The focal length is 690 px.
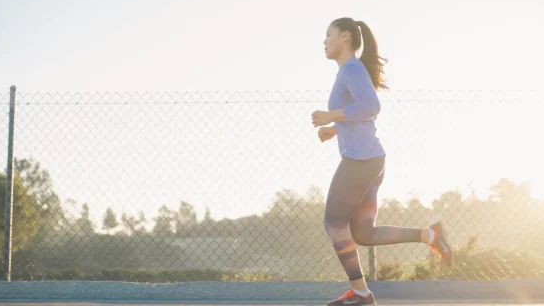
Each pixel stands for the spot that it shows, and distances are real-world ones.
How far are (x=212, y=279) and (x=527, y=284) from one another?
99.0 inches

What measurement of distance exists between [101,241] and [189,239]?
33.7 inches

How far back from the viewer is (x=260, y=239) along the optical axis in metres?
5.79

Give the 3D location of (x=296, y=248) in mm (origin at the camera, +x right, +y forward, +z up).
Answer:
(203, 5720, -793)

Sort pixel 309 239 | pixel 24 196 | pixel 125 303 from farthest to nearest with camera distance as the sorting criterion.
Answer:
pixel 24 196
pixel 309 239
pixel 125 303

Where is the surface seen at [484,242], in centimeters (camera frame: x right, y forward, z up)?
(185, 603, -78)

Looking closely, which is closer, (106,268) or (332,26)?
(332,26)

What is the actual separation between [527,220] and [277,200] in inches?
86.3

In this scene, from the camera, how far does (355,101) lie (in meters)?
3.99

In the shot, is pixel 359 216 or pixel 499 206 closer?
pixel 359 216

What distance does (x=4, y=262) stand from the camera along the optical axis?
575cm

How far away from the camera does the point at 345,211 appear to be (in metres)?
3.91

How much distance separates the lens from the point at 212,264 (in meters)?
5.76

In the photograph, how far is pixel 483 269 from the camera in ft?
19.8

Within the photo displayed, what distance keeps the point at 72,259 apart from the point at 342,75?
11.2 feet

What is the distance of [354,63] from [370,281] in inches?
77.6

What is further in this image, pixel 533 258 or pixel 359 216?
pixel 533 258

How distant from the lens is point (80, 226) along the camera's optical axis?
20.1 feet

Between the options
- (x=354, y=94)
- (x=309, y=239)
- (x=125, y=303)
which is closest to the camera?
(x=354, y=94)

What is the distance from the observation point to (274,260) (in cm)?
579

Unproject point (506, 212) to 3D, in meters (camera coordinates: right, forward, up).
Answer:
(1.99, 5.88, -0.51)

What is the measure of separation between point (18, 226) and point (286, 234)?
2611 mm

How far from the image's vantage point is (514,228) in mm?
5935
